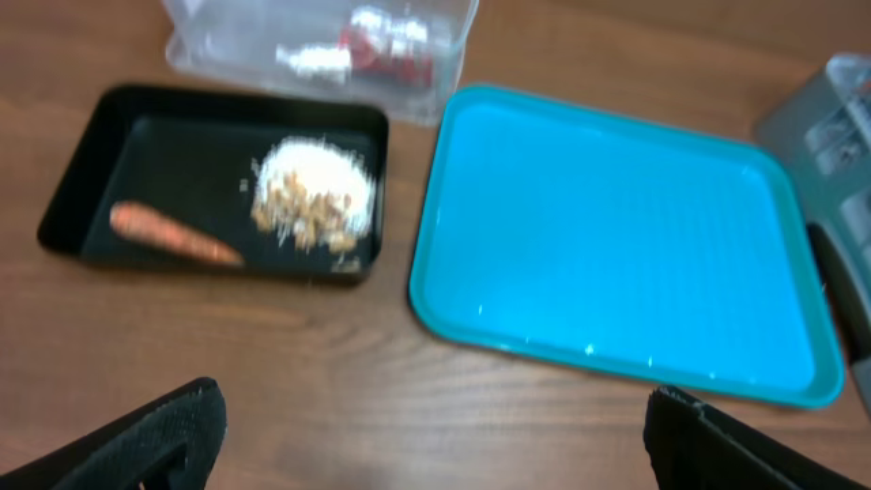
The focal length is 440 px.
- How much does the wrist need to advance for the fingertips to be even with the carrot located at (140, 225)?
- 25.2 cm
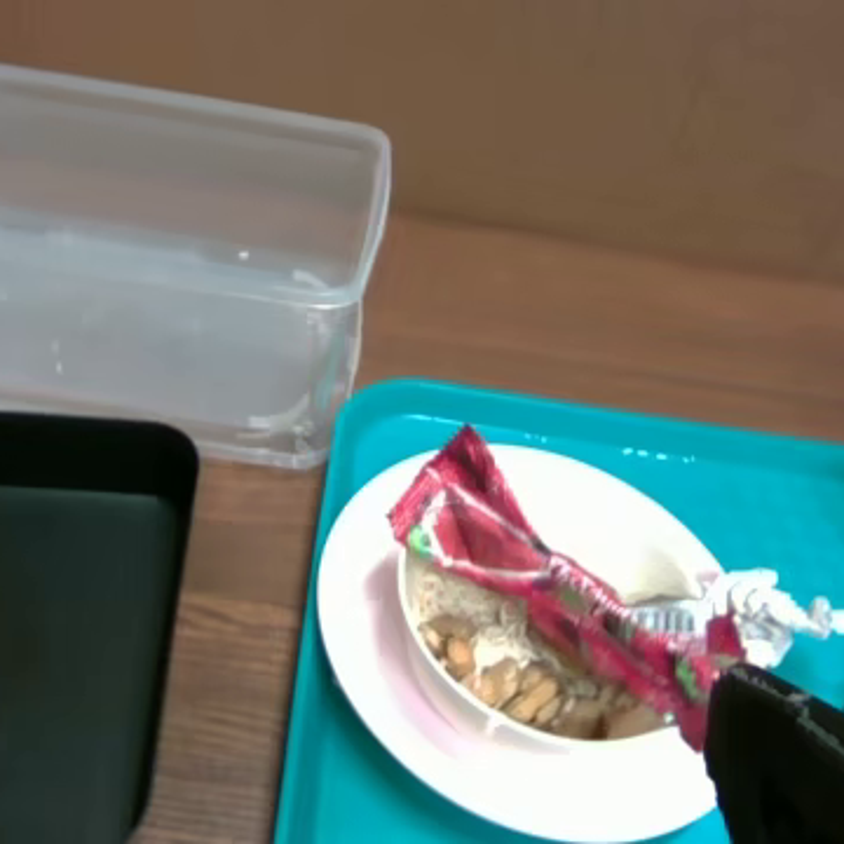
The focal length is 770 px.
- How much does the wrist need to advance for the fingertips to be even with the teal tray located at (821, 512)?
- 28.1 cm
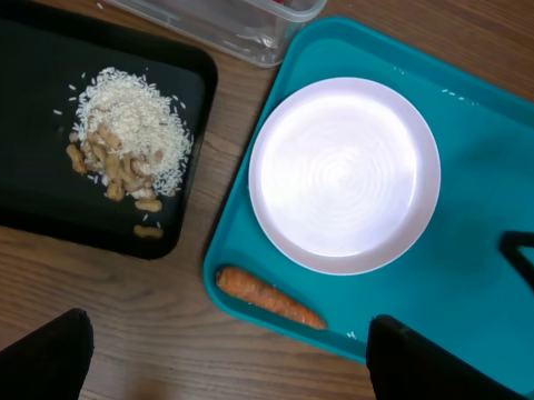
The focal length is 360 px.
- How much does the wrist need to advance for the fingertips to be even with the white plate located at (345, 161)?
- 26.8 cm
